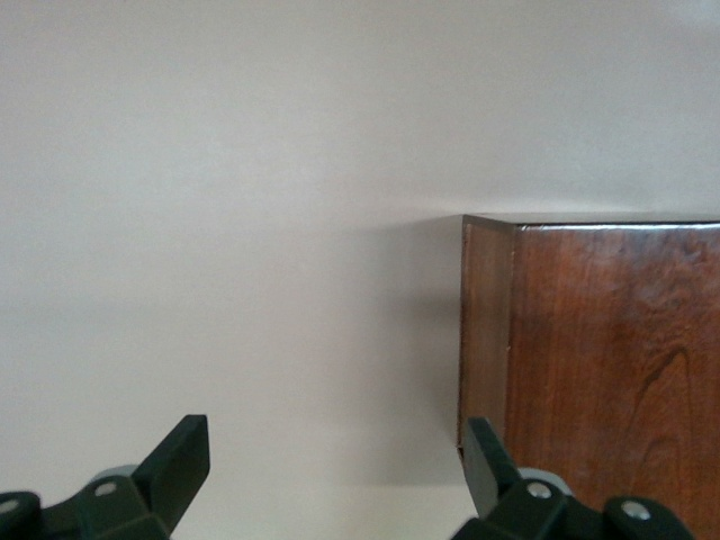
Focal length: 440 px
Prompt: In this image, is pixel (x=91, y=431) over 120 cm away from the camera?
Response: no

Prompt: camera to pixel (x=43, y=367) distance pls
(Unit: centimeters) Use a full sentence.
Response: Measured from the camera, pixel (x=43, y=367) is 63.5 cm away.

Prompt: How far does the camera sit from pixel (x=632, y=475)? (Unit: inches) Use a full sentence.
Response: Looking through the camera, pixel (x=632, y=475) is about 16.6 in away.

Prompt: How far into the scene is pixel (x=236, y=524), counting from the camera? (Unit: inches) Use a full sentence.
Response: Pixel (x=236, y=524) has a depth from the camera of 26.5 in.

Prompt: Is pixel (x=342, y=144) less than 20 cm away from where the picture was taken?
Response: no

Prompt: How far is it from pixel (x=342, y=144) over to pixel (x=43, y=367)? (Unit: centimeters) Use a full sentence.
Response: The segment joining pixel (x=342, y=144) and pixel (x=43, y=367) has a length of 54.3 cm.

